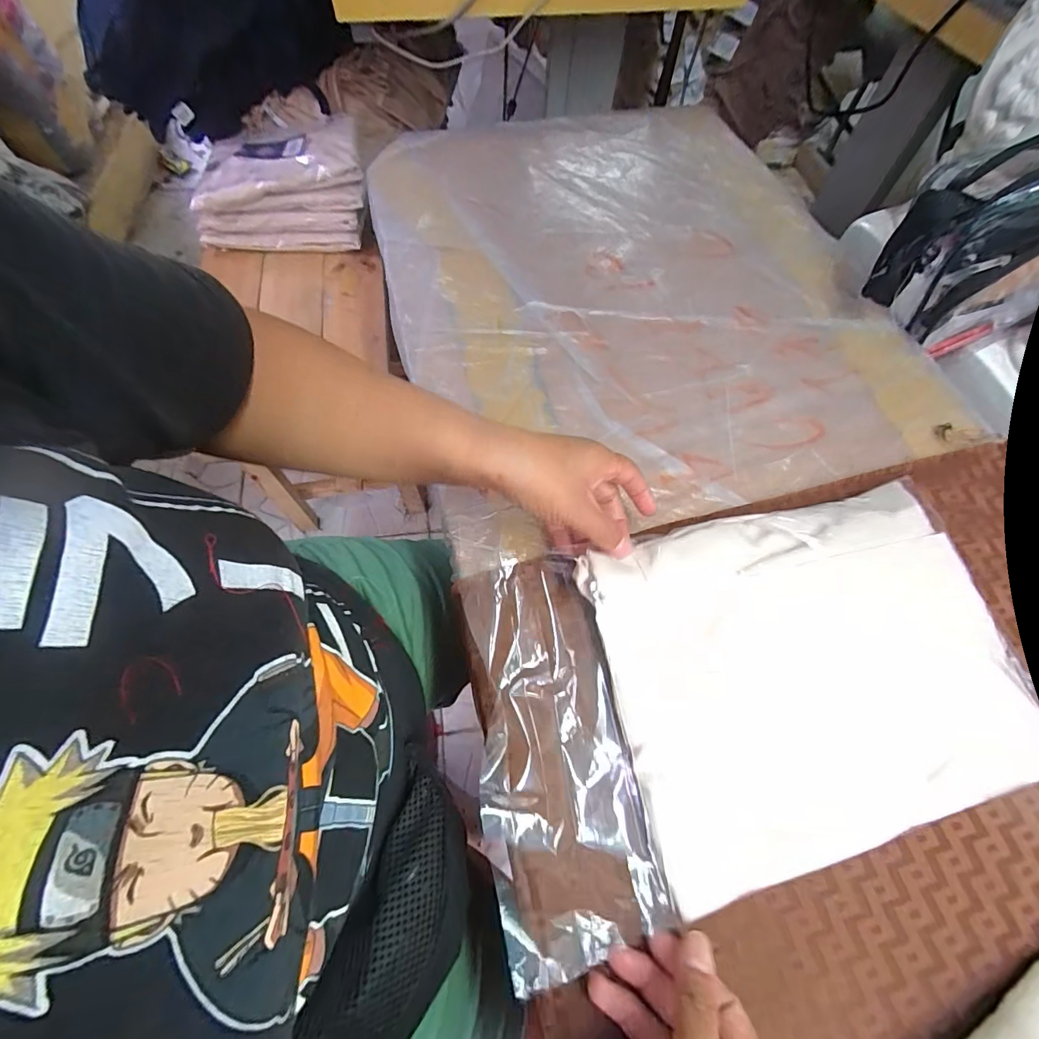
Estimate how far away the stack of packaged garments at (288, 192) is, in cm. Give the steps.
Opposite edges: (191, 196), (365, 196)
Actual span ≈ 27.8 cm
Span in pixels = 365 - 191 = 174 px
Focal length ≈ 460 px
Distance from the camera = focal length · actual span / span in pixels = 460 · 27.8 / 174 = 73.5 cm
